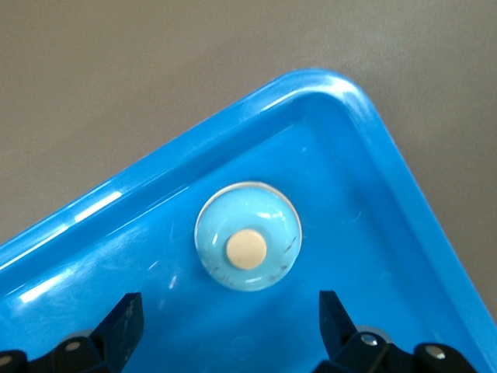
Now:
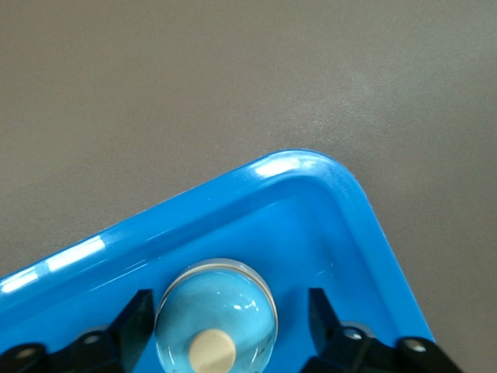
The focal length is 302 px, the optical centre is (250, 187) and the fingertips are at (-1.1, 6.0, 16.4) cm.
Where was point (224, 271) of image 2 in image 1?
[251, 188]
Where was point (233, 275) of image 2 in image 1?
[259, 190]
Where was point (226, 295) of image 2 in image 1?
[254, 205]
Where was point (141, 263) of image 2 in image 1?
[177, 190]
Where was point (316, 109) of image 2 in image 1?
[324, 34]
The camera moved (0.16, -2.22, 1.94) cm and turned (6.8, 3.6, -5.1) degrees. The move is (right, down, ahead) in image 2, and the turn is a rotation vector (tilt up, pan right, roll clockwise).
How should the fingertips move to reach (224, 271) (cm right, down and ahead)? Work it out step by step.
Match in image 1: (251, 188)
Lens distortion: small
With the camera's turn undone = (251, 188) rotated by (-6.8, -3.6, 5.1) degrees = (230, 223)
Parallax in y = 223 - 271 = -48 px
Pixels from centre = 223 - 187 = 36 px
Depth = (focal length · move down - pixels from centre · move ahead) / parallax = (302 · (-2.22) - 36 · 1.94) / (-48) = (-670.44 - 69.84) / (-48) = -740.28 / (-48) = 15.4 cm
Right of the camera = (x - centre x) · depth / focal length = (224 - 250) · 15.4 / 302 = -1.3 cm
Down from the camera = (y - centre y) · depth / focal length = (271 - 187) · 15.4 / 302 = 4.3 cm
From the fingertips = (right, down, depth) - fingertips = (-1.3, 4.3, 15.4) - (-1.1, 6.0, 16.4) = (-0.2, -1.7, -1.0) cm
Would the fingertips close on that exact spot? maybe
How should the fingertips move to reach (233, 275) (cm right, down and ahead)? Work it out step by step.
Match in image 1: (259, 190)
Lens distortion: small
With the camera's turn undone = (259, 190) rotated by (-6.8, -3.6, 5.1) degrees = (238, 226)
Parallax in y = 226 - 275 = -49 px
Pixels from centre = 226 - 187 = 39 px
Depth = (focal length · move down - pixels from centre · move ahead) / parallax = (302 · (-2.22) - 39 · 1.94) / (-49) = (-670.44 - 75.66) / (-49) = -746.1 / (-49) = 15.2 cm
Right of the camera = (x - centre x) · depth / focal length = (233 - 250) · 15.2 / 302 = -0.9 cm
Down from the camera = (y - centre y) · depth / focal length = (275 - 187) · 15.2 / 302 = 4.4 cm
From the fingertips = (right, down, depth) - fingertips = (-0.9, 4.4, 15.2) - (-1.1, 6.0, 16.4) = (0.2, -1.6, -1.2) cm
Would the fingertips close on that exact spot? maybe
